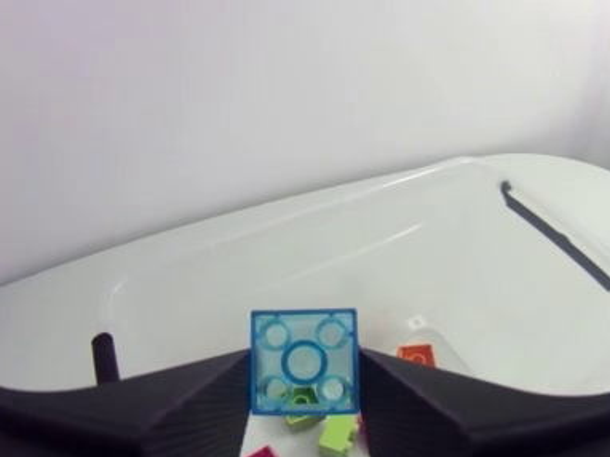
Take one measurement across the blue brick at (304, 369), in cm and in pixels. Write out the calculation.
Actual span ≈ 3.1 cm
Opposite edges: (304, 310), (304, 416)
Span in pixels = 416 - 310 = 106 px
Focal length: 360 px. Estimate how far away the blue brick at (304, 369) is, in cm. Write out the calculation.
Distance from the camera = focal length · actual span / span in pixels = 360 · 3.1 / 106 = 10.5 cm
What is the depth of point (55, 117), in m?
0.33
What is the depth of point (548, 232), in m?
0.21
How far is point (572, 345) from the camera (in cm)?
31.4
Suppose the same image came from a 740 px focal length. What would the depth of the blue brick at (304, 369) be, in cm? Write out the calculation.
Distance from the camera = focal length · actual span / span in pixels = 740 · 3.1 / 106 = 21.6 cm
